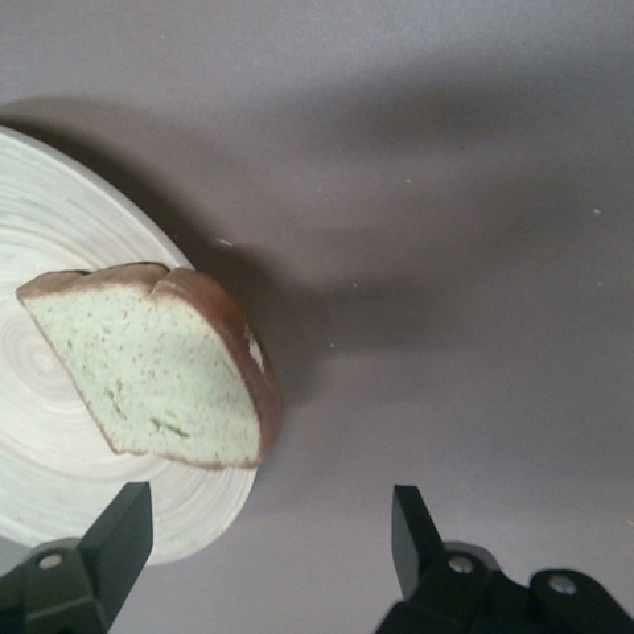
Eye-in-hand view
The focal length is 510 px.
Seen from the wrist camera, the bread near column 155, row 377 sits off the gripper axis vertically, at 2.2 cm up.
Aligning the TCP with the bread near column 155, row 377 requires a shift to the left.
The axial distance from the jaws to the bread near column 155, row 377 is 8.8 cm.
